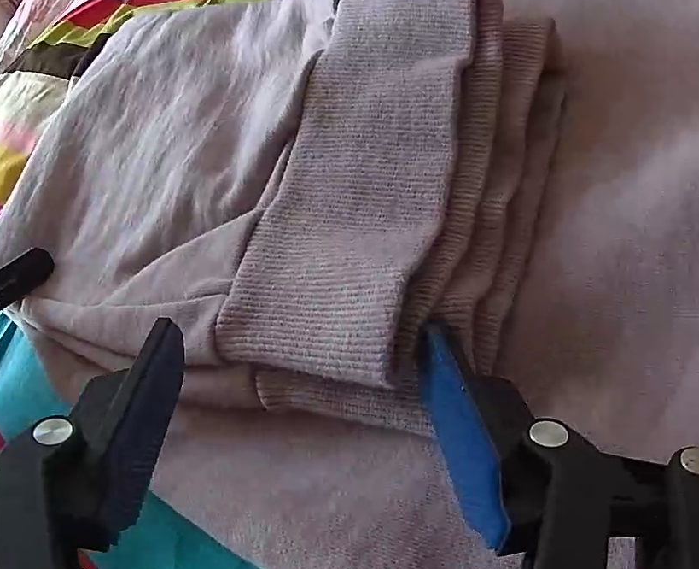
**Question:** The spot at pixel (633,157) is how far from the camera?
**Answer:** 130 mm

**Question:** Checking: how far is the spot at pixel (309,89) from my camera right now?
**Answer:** 164 mm

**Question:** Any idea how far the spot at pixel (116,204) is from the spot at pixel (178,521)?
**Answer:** 139 mm

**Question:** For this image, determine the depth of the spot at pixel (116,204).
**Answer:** 218 mm

